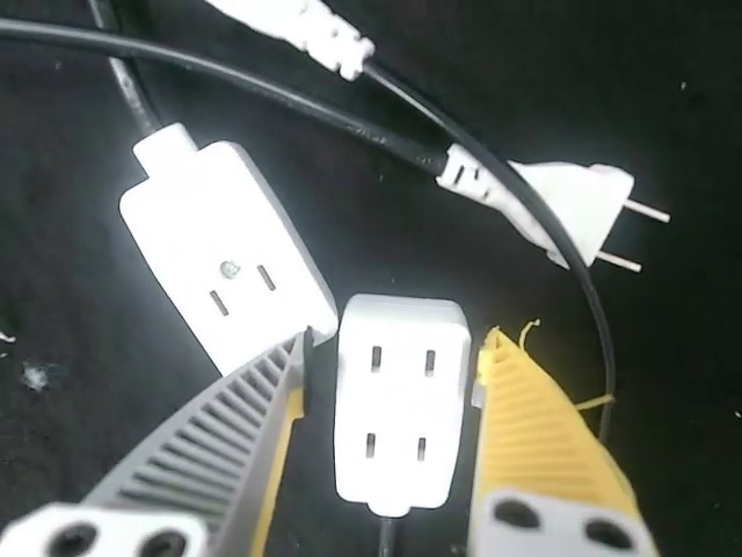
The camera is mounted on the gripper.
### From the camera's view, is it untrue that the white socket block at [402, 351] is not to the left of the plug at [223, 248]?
no

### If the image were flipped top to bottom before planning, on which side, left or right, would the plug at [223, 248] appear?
left

